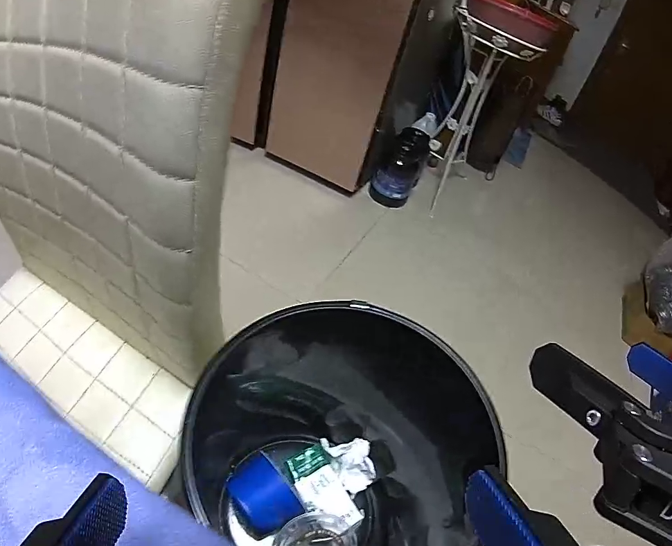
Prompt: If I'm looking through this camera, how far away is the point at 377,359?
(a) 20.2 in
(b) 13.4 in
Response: b

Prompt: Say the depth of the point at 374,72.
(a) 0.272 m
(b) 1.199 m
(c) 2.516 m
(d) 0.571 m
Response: b

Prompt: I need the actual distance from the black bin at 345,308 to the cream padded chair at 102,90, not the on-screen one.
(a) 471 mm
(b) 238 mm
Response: b

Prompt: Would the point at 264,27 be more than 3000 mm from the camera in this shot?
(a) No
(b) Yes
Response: a

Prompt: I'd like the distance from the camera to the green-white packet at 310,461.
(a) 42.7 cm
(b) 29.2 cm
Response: a

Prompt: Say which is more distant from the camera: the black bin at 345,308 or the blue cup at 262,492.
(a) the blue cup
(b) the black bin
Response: a

